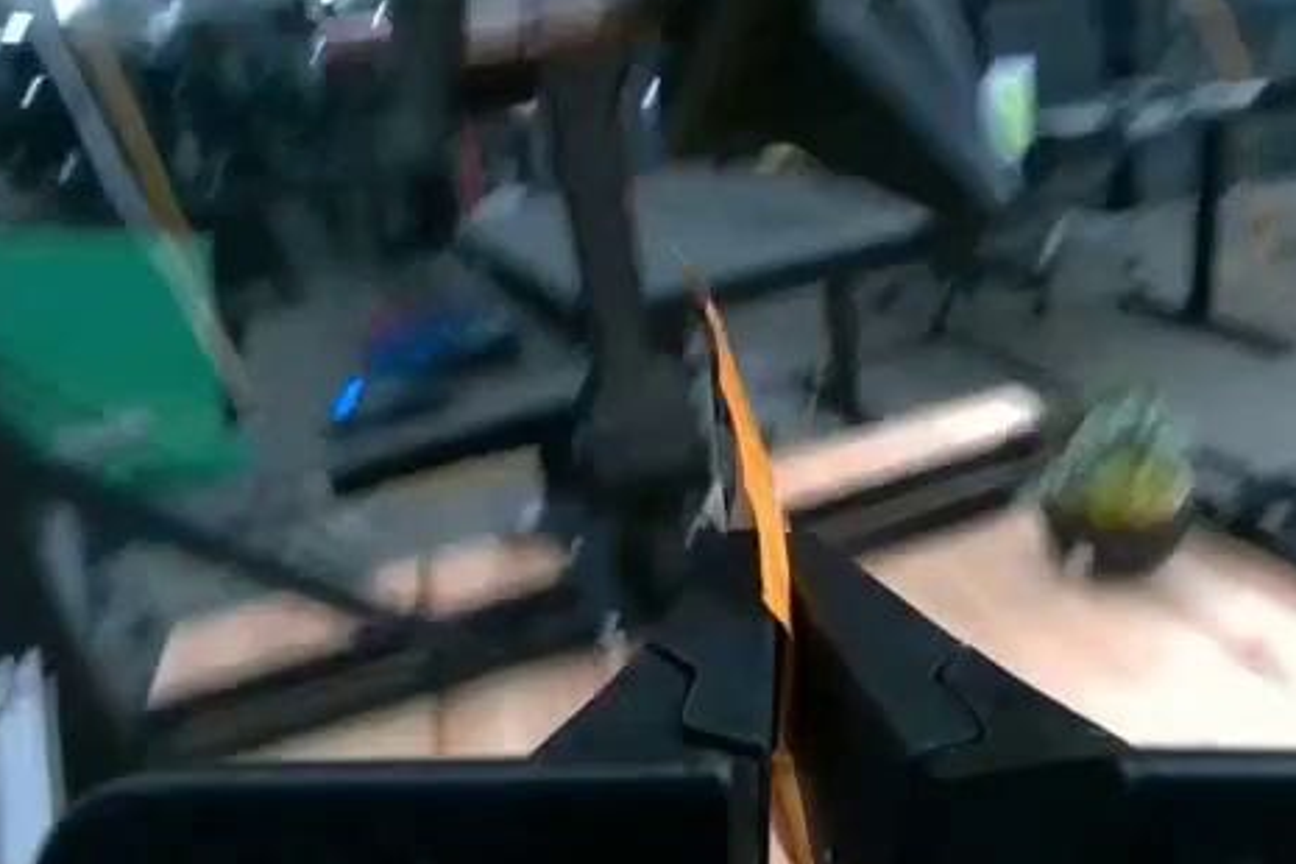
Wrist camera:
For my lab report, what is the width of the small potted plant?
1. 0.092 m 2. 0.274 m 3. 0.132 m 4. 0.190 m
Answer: 1. 0.092 m
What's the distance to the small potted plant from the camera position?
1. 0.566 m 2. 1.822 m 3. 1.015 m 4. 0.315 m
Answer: 1. 0.566 m
